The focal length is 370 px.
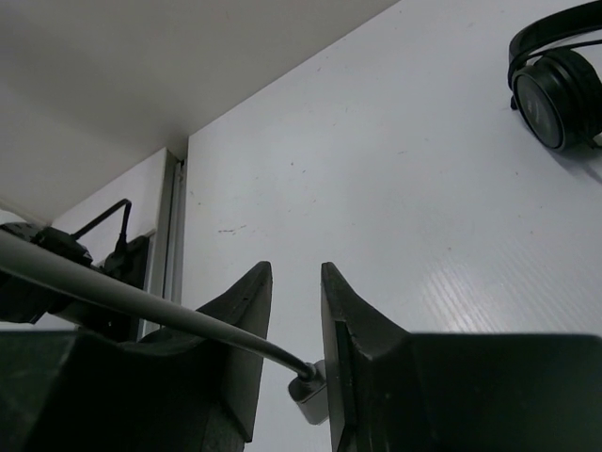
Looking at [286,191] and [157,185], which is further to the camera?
[157,185]

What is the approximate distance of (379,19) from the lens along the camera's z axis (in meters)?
0.526

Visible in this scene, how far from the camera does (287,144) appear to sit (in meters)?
0.460

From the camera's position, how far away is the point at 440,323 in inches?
9.80

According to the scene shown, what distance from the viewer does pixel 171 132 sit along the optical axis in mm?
605

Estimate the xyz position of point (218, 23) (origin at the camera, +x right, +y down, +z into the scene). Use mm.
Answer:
(-126, -278, 510)

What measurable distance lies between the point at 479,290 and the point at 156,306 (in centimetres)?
23.4

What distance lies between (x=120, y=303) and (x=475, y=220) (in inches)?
10.59

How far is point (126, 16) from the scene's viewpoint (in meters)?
0.482

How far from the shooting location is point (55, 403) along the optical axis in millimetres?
30

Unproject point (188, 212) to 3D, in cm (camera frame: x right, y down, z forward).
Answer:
(-15.7, -1.4, 48.1)

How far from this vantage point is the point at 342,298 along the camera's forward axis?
10.4 cm

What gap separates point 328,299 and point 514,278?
192 mm

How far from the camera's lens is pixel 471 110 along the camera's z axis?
344mm

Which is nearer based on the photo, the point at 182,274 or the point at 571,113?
the point at 571,113

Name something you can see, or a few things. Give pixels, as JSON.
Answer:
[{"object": "thin grey cable", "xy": [141, 303]}]

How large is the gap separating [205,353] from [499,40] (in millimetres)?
438

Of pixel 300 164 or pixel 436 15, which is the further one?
pixel 436 15
